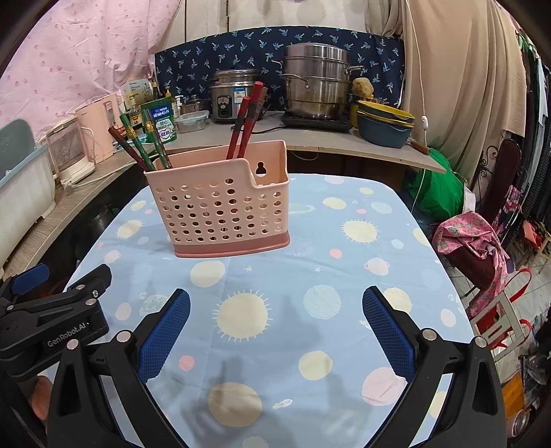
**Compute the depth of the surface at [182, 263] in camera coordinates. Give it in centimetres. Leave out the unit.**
30.3

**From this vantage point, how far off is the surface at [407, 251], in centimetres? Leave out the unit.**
31.3

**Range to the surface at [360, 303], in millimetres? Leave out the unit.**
245

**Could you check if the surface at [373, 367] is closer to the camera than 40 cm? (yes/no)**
Yes.

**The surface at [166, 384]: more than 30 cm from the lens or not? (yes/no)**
No.

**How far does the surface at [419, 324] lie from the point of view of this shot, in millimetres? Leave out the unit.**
210

